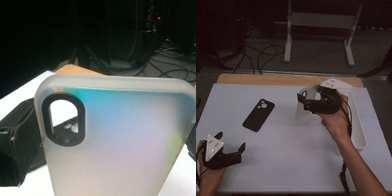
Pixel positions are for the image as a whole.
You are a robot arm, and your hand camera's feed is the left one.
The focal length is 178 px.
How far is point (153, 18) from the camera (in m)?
1.789
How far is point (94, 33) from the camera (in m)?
1.471
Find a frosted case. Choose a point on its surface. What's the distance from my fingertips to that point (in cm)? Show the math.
Where the fingertips would meet: pixel (107, 108), depth ≈ 11.2 cm
Frosted case: pixel (117, 139), depth ≈ 8.0 cm
Forward = object depth - fingertip depth = 8.0 - 11.2 = -3.2 cm
Right of the fingertips ≈ 0.2 cm
Down from the fingertips ≈ 1.2 cm
Distance = sqrt(forward^2 + right^2 + down^2) = sqrt((-3.2)^2 + 0.2^2 + 1.2^2) = 3.4 cm
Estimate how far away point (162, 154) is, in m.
0.085
